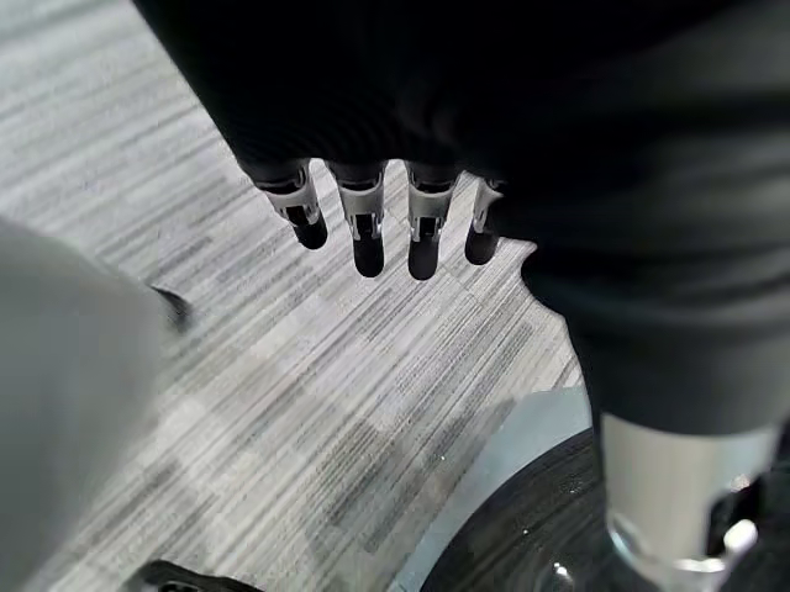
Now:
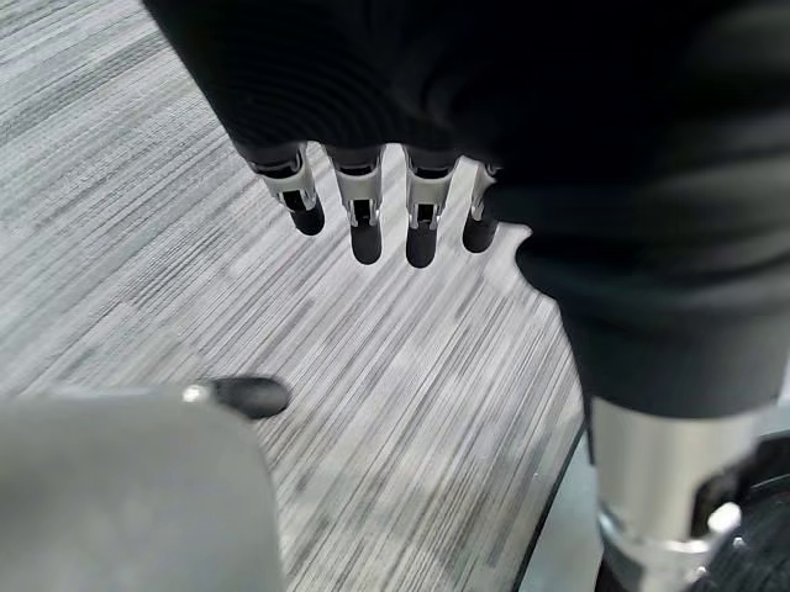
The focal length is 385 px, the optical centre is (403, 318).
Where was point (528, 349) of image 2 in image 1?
[452, 328]
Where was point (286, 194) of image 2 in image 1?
on the gripper
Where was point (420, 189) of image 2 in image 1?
moved
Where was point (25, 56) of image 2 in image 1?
out of view
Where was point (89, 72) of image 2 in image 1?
out of view
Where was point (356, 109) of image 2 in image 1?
on the gripper
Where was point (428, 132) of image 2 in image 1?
on the gripper
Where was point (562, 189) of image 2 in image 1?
on the gripper
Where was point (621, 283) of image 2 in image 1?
on the gripper
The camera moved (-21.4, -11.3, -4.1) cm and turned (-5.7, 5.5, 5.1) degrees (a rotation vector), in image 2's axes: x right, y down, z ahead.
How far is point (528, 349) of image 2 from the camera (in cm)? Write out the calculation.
Match in image 1: (452, 328)
Lens distortion: small
With the camera's turn undone = (452, 328) rotated by (5.7, -5.5, -5.1) degrees = (414, 287)
Parallax in x = 414 − 528 = -114 px
Pixels from centre = 414 − 403 = 11 px
Depth = (focal length × move right − pixels from centre × move ahead) / parallax = (385 × (-21.4) − 11 × (-4.1)) / (-114) = (-8239 − (-45.1)) / (-114) = -8193.9 / (-114) = 71.9 cm
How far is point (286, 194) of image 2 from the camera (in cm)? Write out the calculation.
Match in image 1: it moves with the camera, so can't triangulate
Depth by eye ≈ 14.3 cm
